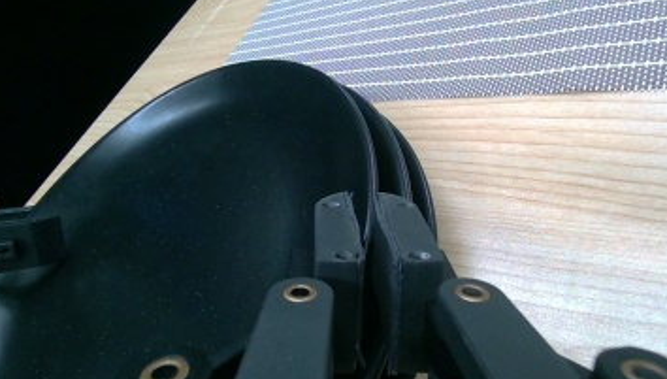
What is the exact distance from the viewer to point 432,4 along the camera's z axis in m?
0.25

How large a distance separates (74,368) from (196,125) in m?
0.13

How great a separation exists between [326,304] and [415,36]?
20.7 cm

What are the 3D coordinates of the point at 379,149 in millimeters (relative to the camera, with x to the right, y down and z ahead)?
(15, -13, 134)

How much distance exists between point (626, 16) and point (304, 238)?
16.3 cm

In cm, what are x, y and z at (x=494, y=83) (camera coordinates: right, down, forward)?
(7.3, -4.8, 18.7)

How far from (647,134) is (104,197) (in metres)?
0.25

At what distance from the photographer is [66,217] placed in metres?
0.23

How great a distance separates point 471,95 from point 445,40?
4.9 centimetres

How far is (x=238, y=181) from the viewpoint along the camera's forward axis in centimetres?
20.3

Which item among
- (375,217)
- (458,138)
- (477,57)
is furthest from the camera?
(477,57)

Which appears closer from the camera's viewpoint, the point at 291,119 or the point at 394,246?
the point at 394,246

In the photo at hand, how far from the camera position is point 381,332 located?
0.281ft

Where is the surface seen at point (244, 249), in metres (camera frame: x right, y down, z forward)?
(-0.040, 0.027, 0.182)

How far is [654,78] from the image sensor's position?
150mm

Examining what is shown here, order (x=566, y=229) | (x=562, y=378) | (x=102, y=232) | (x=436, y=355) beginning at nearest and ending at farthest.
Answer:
(x=562, y=378), (x=436, y=355), (x=566, y=229), (x=102, y=232)

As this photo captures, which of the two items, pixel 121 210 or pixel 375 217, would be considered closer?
pixel 375 217

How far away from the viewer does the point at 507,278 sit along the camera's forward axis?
13.4cm

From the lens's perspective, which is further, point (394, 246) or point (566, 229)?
point (566, 229)

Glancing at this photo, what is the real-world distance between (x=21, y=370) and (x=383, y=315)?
0.19m

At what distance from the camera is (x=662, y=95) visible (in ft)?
0.48

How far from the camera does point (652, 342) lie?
106 mm

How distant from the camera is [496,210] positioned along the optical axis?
5.92 inches
